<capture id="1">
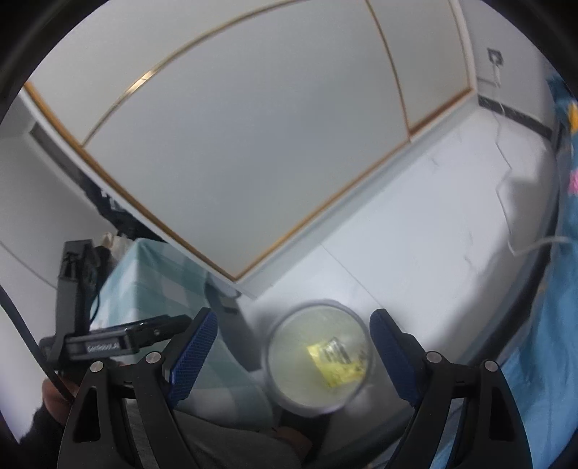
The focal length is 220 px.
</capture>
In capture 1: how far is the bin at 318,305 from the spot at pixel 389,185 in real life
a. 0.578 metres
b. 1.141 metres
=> a.
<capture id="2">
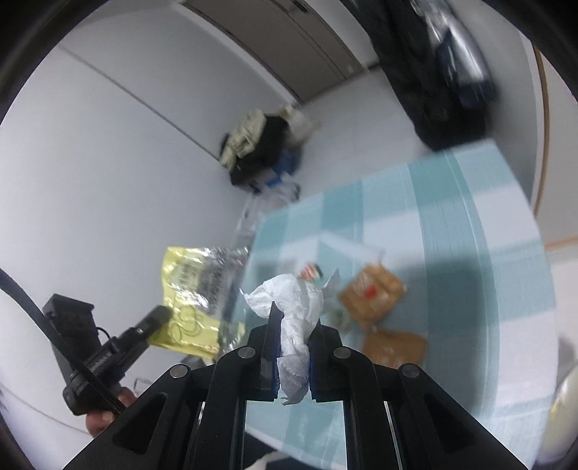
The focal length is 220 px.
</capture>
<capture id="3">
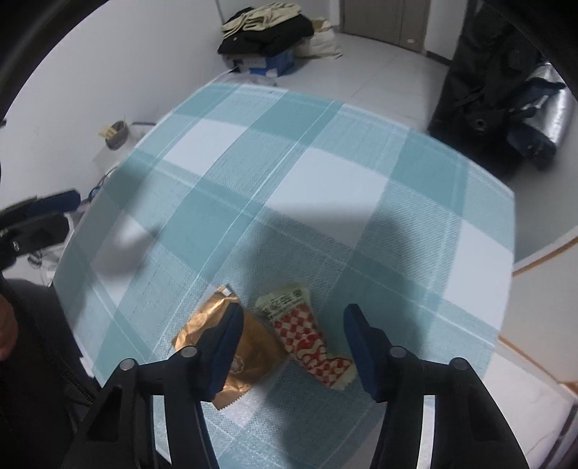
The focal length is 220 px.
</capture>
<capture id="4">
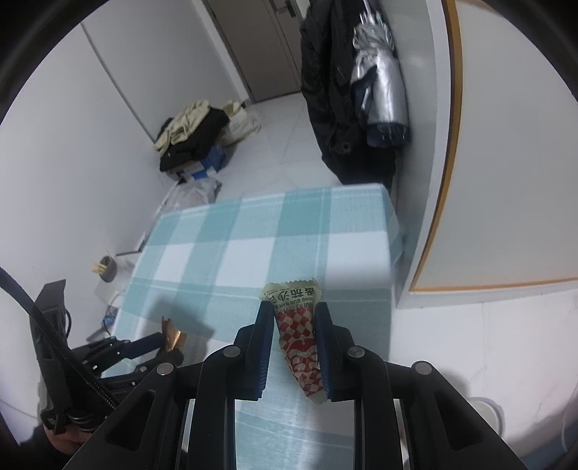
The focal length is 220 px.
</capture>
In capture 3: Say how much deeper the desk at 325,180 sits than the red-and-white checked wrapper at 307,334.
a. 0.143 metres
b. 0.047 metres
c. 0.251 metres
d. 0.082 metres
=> b.
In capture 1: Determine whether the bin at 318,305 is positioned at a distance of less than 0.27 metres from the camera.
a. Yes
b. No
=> b.
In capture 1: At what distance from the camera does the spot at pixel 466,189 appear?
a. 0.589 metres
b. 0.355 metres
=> a.
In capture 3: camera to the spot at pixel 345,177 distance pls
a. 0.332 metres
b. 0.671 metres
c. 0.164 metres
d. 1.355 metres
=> c.
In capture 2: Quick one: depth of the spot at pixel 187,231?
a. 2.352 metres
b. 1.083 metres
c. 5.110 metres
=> b.
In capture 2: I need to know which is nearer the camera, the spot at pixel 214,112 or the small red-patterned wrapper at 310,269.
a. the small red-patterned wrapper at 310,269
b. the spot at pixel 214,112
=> a.
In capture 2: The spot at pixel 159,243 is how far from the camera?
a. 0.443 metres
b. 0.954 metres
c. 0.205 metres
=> b.
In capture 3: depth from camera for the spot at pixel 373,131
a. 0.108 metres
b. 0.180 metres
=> b.
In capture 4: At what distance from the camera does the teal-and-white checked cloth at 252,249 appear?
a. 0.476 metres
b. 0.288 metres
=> b.
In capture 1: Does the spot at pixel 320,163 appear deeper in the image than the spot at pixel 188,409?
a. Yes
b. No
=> a.
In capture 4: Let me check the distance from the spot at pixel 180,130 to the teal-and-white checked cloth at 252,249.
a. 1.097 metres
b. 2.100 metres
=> a.
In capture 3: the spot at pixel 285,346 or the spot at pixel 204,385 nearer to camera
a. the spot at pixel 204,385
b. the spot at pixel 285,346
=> a.
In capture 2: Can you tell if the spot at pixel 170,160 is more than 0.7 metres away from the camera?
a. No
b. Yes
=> b.
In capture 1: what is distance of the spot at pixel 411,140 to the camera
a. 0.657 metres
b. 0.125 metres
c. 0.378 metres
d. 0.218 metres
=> a.
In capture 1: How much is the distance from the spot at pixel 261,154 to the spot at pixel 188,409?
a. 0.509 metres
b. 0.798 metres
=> a.
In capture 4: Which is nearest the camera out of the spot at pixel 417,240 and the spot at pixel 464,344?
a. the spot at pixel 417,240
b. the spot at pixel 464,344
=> a.
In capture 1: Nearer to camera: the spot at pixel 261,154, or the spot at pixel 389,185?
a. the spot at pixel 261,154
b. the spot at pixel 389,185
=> a.
